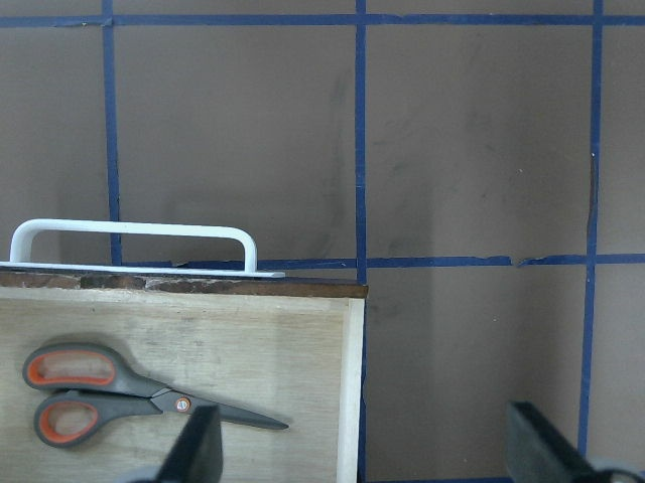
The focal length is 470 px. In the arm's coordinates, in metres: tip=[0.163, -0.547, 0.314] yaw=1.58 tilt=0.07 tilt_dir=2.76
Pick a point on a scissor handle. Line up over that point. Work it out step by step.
Scissor handle: at (58, 366)
Spot straight below the gripper: (334, 309)
Error right in the image ≈ -0.206 m
Error up in the image ≈ -0.037 m
Image right, in the arm's axes = (cos(yaw), sin(yaw)) = (cos(1.58), sin(1.58)) = (-0.009, 1.000)
Image up, in the arm's axes = (-sin(yaw), cos(yaw)) = (-1.000, -0.009)
Move = error right × image right + error up × image up = -0.206 × (-0.009, 1.000) + (-0.037) × (-1.000, -0.009) = (0.039, -0.206) m
Goal = tip + move = (0.163, -0.547) + (0.039, -0.206) = (0.202, -0.753) m
Distance to move = √(0.039² + (-0.206)²) = 0.210 m
Lined up to begin with (within 0.02 m)? 0.210 ≥ 0.02, so no
